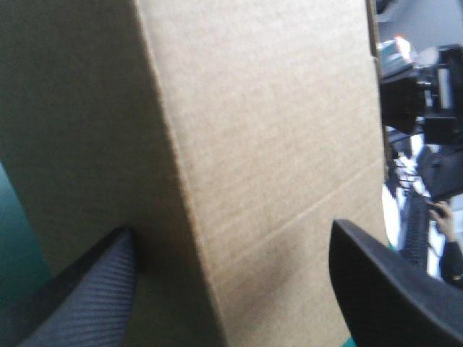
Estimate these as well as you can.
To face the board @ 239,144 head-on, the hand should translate 0.2 cm to the right and 3.4 cm up.
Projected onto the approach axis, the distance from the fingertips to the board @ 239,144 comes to 0.8 cm.
